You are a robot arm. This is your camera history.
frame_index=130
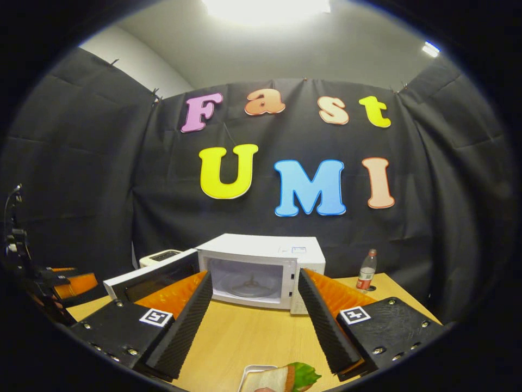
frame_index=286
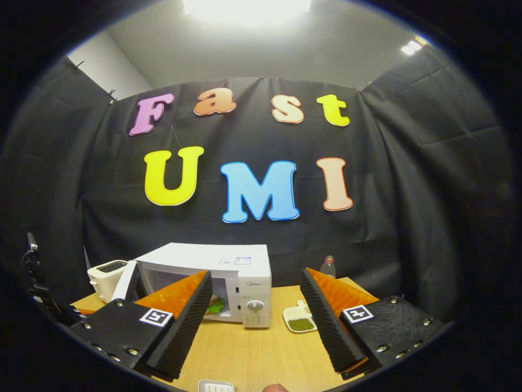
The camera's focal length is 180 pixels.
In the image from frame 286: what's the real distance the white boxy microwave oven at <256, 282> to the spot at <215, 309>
20.5 cm
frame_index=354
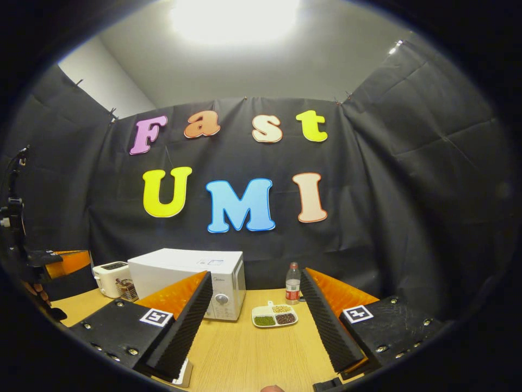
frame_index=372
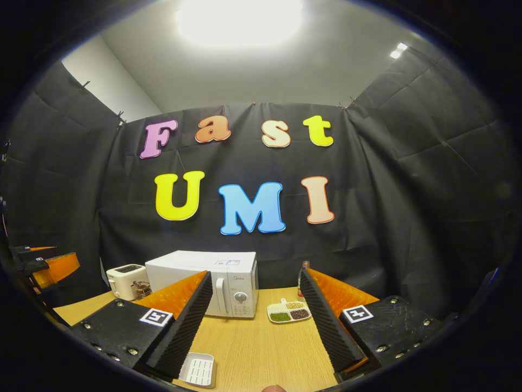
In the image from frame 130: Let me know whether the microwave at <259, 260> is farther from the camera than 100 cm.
no
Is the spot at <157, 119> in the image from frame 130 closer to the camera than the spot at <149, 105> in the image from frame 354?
yes
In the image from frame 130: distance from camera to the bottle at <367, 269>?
50.8 cm
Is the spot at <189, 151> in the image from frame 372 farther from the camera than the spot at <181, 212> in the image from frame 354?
yes
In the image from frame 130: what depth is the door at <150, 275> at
29.2 cm
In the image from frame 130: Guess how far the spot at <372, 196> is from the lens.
74.6 cm
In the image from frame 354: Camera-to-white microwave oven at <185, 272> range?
46.4 cm
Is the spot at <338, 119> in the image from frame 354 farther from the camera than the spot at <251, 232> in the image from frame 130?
yes
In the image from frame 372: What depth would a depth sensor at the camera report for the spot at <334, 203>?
92.3 cm
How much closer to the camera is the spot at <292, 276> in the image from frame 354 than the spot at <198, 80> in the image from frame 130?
136.0 cm
